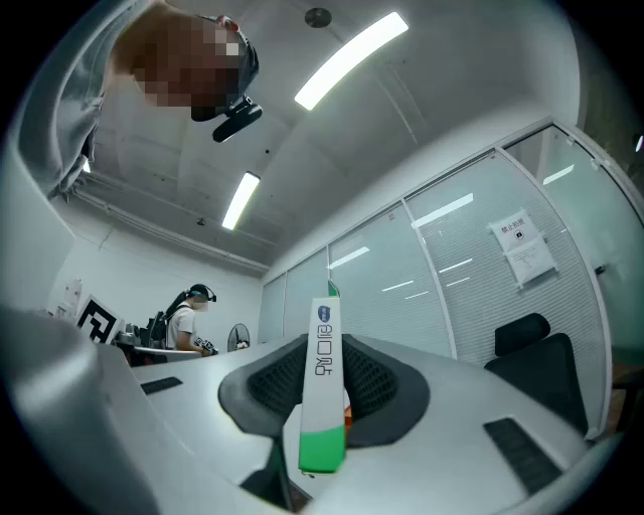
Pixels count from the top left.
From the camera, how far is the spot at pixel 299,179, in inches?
around 107.6in
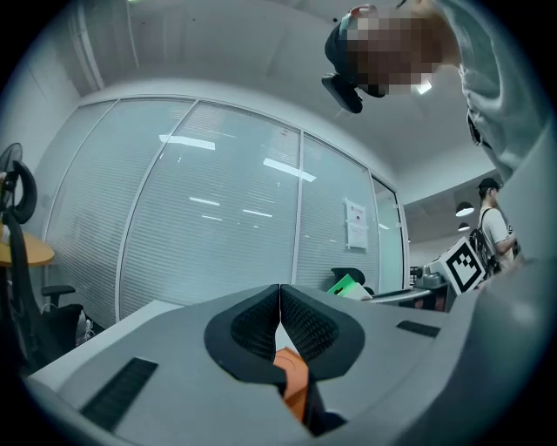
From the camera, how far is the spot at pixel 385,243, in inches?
around 60.7in
